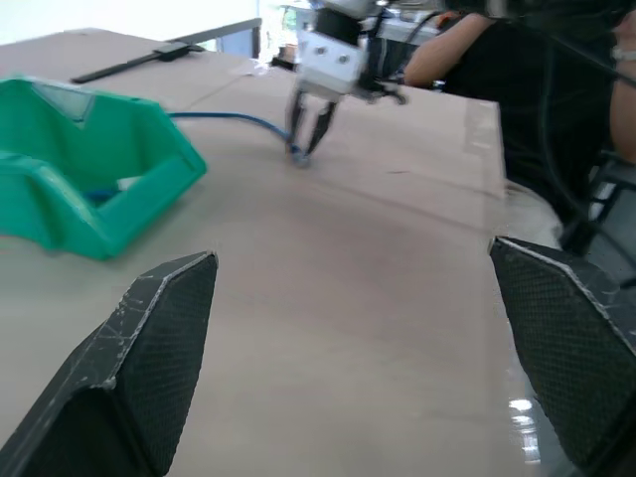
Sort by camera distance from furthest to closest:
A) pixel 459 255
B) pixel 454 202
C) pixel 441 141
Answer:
pixel 441 141, pixel 454 202, pixel 459 255

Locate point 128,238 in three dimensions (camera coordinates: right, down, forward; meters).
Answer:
(-0.130, -0.001, 0.266)

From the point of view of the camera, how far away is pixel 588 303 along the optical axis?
65mm

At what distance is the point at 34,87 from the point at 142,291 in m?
0.359

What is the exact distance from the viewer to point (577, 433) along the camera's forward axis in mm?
67

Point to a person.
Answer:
(556,70)

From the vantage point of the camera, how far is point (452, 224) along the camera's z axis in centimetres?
33.4

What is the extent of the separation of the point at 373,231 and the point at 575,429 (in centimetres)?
25.4

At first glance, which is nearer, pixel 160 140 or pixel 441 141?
pixel 160 140

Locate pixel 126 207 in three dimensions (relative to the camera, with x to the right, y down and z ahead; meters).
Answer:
(-0.134, -0.023, 0.270)

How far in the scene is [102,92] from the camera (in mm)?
315

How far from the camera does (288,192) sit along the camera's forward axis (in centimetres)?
35.9

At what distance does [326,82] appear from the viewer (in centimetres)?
31.4

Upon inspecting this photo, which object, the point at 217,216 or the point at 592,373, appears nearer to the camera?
the point at 592,373

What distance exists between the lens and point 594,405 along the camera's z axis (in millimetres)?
63

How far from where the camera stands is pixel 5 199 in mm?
258

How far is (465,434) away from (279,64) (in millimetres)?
650

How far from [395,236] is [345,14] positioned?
183 mm
